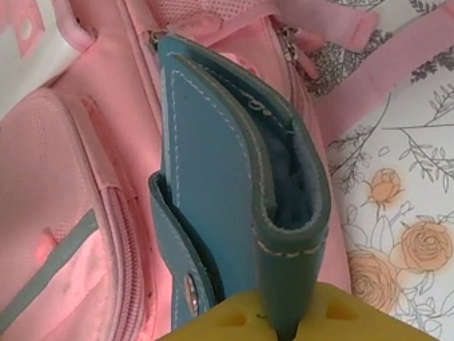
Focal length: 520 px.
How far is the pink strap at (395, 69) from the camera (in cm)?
33.0
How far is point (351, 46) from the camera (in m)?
0.327
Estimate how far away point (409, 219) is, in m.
0.288
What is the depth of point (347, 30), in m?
0.331
